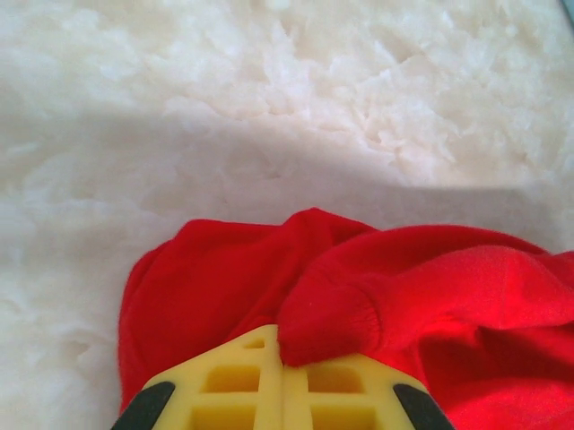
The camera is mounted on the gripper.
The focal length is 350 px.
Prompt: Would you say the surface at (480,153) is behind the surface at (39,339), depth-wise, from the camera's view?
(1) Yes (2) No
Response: 1

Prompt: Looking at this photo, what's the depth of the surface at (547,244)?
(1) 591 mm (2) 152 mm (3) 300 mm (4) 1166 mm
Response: 3

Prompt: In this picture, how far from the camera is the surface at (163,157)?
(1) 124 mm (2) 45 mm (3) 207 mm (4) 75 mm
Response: 3

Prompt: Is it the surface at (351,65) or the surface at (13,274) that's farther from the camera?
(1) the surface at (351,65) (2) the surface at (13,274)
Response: 1

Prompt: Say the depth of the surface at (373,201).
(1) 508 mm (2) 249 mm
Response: 2

